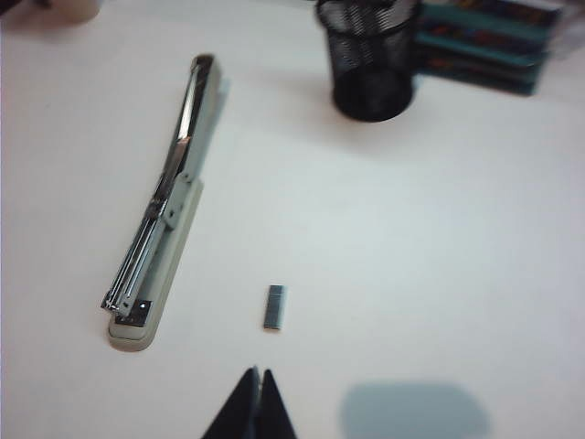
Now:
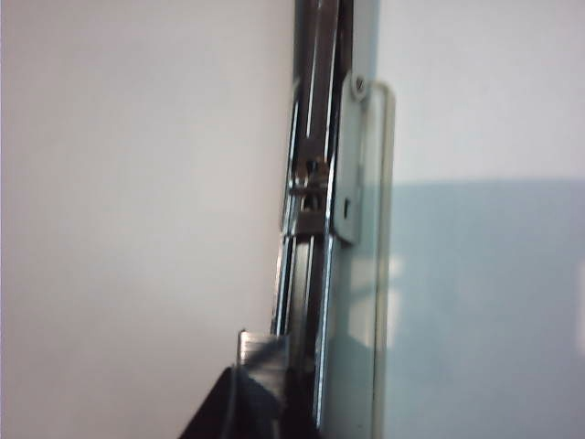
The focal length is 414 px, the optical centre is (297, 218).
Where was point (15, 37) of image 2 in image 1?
[23, 147]
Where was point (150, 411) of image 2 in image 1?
[80, 309]
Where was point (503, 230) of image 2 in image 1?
[233, 225]
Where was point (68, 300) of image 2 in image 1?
[38, 268]
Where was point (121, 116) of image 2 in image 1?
[84, 187]
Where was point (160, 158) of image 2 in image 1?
[102, 204]
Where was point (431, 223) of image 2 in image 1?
[211, 224]
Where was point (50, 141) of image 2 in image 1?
[39, 197]
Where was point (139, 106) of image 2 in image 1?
[95, 183]
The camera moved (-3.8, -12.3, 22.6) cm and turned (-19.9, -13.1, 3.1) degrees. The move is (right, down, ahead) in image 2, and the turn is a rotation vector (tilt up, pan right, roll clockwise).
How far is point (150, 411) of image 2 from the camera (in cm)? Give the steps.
Same point in image 1: (80, 309)
Lens distortion: small
Without the rotation = (80, 309) rotated by (19.9, 13.1, -3.1) degrees = (194, 170)
Shift in y = 170 - 411 = -241 px
Pixels from centre = 170 - 218 = -48 px
Depth = (focal length × move down - pixels from centre × move ahead) / shift = (414 × (-12.3) - (-48) × 22.6) / (-241) = (-5092.2 - (-1084.8)) / (-241) = -4007.4 / (-241) = 16.6 cm
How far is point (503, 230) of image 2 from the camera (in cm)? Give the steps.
Same point in image 1: (233, 225)
Lens distortion: small
Without the rotation = (233, 225) rotated by (19.9, 13.1, -3.1) degrees = (325, 77)
Shift in x = 325 - 503 = -178 px
Pixels from centre = 325 - 297 = 28 px
Depth = (focal length × move right - pixels from centre × move ahead) / shift = (414 × (-3.8) - 28 × 22.6) / (-178) = (-1573.2 - 632.8) / (-178) = -2206 / (-178) = 12.4 cm
